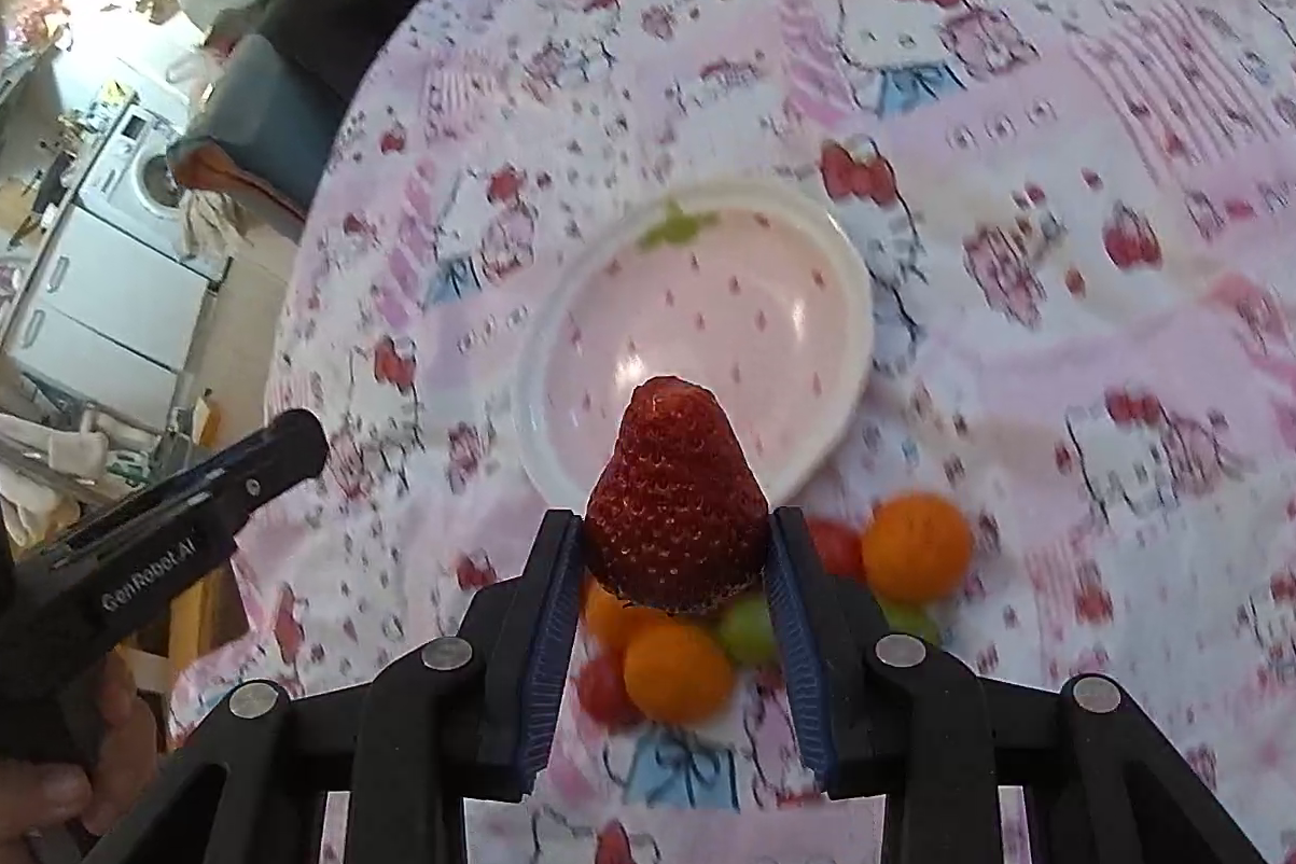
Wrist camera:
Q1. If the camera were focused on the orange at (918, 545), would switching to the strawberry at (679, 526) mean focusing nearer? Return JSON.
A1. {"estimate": "yes"}

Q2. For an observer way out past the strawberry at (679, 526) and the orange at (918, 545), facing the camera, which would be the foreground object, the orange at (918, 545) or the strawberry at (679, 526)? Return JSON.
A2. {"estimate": "the orange"}

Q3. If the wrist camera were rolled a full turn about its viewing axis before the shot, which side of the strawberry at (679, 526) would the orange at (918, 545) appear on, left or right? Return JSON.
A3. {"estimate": "right"}

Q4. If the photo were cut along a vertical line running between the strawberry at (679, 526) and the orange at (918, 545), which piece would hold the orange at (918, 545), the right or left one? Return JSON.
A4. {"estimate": "right"}

